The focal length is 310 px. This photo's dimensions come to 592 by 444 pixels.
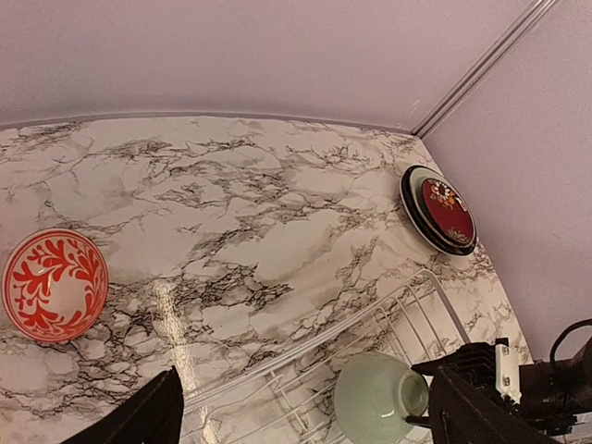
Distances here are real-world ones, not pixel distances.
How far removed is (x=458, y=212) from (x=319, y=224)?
0.34m

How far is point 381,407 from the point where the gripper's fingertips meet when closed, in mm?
231

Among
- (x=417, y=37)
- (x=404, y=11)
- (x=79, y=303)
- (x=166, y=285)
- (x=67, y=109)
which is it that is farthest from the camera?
(x=417, y=37)

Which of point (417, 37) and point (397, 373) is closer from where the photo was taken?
point (397, 373)

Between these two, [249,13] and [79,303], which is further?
[249,13]

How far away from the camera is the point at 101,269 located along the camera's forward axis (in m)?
0.26

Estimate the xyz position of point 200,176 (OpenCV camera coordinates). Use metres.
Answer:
(-0.146, -0.075, 0.431)

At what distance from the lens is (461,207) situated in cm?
63.5

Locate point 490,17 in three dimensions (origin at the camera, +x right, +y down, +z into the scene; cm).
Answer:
(42.2, -47.1, 49.9)

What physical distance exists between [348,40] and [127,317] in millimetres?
545

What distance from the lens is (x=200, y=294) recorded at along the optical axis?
347 mm

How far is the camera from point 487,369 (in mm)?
177

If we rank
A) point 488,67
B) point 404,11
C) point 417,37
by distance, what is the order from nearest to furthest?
point 404,11 < point 417,37 < point 488,67

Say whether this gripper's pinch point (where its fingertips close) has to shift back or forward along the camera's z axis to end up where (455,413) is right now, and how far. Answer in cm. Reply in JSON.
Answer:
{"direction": "back", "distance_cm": 2.1}

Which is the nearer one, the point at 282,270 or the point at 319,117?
the point at 282,270

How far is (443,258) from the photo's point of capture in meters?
0.59

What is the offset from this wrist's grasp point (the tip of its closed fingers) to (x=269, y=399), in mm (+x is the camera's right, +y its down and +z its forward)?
(-38, 141, 225)

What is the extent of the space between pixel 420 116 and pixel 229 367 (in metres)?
0.78

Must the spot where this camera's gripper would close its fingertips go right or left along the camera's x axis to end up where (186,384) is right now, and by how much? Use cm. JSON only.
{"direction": "left", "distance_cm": 12.4}

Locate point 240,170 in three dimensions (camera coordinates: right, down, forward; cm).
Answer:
(-9.5, -8.8, 46.9)

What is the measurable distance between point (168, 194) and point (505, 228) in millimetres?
749

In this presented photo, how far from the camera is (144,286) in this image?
321mm

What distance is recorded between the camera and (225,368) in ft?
1.04

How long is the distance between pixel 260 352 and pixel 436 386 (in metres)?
0.29

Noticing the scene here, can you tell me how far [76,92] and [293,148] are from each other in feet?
1.26

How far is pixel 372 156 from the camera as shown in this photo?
652 millimetres

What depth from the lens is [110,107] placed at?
1.351ft
